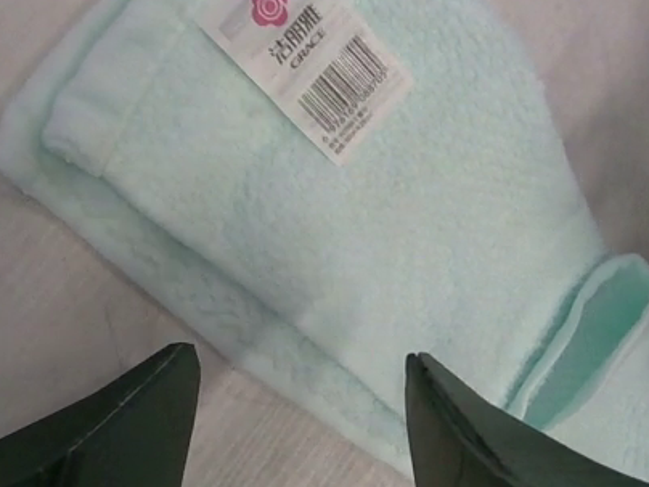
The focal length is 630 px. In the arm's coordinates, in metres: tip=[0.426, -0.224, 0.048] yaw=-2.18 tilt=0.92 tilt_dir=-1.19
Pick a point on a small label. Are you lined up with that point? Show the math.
Small label: at (281, 18)
Going straight down, the gripper lands at: (240, 340)
Offset right in the picture ≈ 0.012 m
Offset up in the picture ≈ 0.085 m
Picture right, in the arm's axes = (cos(yaw), sin(yaw)) = (cos(-2.18), sin(-2.18)) = (-0.572, -0.820)
Picture up, in the arm's axes = (-sin(yaw), cos(yaw)) = (0.820, -0.572)
Move = offset right * picture right + offset up * picture up = 0.012 * (-0.572, -0.820) + 0.085 * (0.820, -0.572) = (0.063, -0.058) m
Goal = tip + move = (0.426, -0.224) + (0.063, -0.058) = (0.489, -0.282) m
Length of the move = sqrt(0.063^2 + (-0.058)^2) = 0.086 m
Lined up (within 0.02 m)? 0.086 >= 0.02, so no
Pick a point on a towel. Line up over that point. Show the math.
Towel: at (445, 243)
Going straight down, the gripper lands at: (240, 340)
Offset right in the picture ≈ 0.078 m
Offset up in the picture ≈ 0.023 m
Picture right, in the arm's axes = (cos(yaw), sin(yaw)) = (cos(-2.18), sin(-2.18)) = (-0.572, -0.820)
Picture up, in the arm's axes = (-sin(yaw), cos(yaw)) = (0.820, -0.572)
Move = offset right * picture right + offset up * picture up = 0.078 * (-0.572, -0.820) + 0.023 * (0.820, -0.572) = (-0.026, -0.077) m
Goal = tip + move = (0.426, -0.224) + (-0.026, -0.077) = (0.400, -0.301) m
Length of the move = sqrt((-0.026)^2 + (-0.077)^2) = 0.081 m
Lined up to begin with (within 0.02 m)? 0.081 >= 0.02, so no
